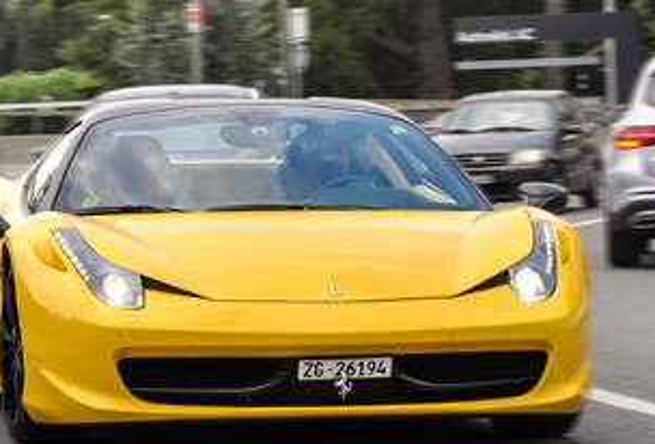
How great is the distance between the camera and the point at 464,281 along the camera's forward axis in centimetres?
675

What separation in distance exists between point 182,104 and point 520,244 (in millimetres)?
1802

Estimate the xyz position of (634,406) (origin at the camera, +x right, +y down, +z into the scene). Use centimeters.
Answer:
(121, 73, 823)

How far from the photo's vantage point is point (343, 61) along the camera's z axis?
64.3 meters

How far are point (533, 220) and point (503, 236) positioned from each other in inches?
10.8

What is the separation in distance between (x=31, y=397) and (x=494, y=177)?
18.0 m

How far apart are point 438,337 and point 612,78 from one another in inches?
1744

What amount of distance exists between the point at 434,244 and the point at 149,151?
131 cm

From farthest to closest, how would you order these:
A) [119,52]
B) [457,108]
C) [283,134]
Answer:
[119,52], [457,108], [283,134]

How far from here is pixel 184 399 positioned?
667 cm

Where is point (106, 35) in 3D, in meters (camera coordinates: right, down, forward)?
(-7.09, -5.98, 66.87)

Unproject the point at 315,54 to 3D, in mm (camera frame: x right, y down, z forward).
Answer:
(-363, -5093, 63448)

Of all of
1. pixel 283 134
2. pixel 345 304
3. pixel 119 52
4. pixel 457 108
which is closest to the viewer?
pixel 345 304

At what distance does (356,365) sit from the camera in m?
6.58

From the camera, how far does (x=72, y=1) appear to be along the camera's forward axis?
247 feet

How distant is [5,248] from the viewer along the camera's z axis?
7.48m

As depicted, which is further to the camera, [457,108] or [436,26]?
[436,26]

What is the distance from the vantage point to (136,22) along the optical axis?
59.1m

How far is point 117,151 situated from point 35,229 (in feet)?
2.09

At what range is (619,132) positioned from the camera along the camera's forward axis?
612 inches

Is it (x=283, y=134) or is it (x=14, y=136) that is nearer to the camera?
(x=283, y=134)

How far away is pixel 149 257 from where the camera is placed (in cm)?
678
